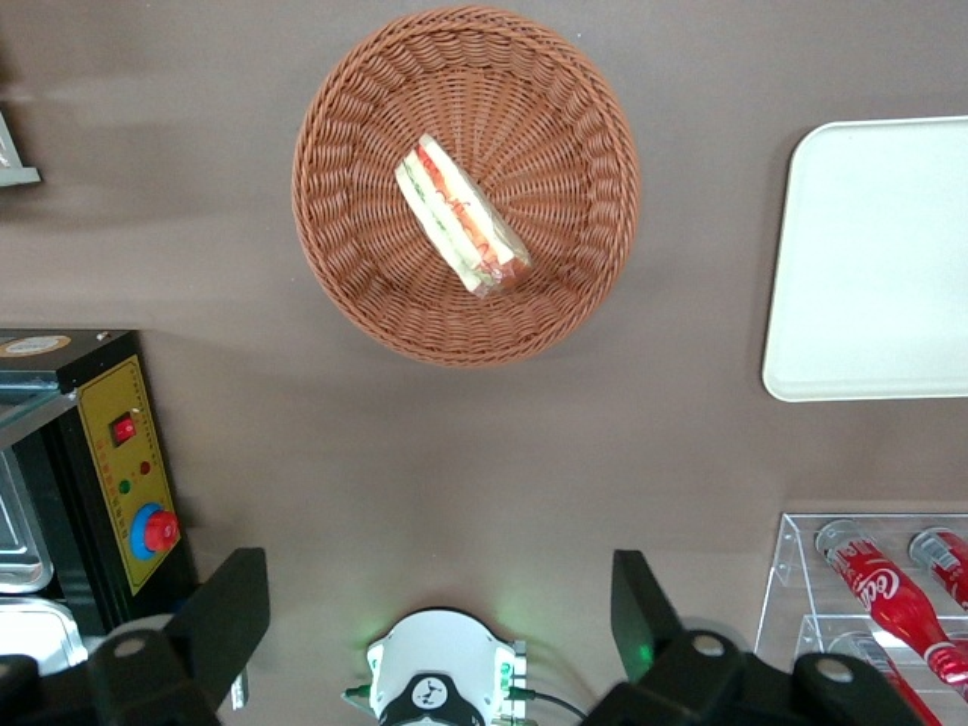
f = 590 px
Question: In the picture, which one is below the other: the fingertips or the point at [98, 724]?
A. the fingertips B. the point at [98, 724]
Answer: B.

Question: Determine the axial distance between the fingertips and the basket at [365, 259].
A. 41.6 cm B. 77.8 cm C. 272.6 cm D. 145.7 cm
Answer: A.

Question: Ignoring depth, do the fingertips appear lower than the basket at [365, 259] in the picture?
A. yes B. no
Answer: A.

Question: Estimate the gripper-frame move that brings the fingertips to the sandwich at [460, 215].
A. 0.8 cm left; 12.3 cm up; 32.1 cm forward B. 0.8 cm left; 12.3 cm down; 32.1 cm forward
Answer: A.

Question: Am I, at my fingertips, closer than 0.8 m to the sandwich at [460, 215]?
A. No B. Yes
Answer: B.

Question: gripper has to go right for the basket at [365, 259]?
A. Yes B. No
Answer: B.

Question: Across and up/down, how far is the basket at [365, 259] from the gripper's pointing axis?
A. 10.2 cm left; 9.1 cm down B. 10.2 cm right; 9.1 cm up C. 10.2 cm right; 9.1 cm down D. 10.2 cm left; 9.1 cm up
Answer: D.

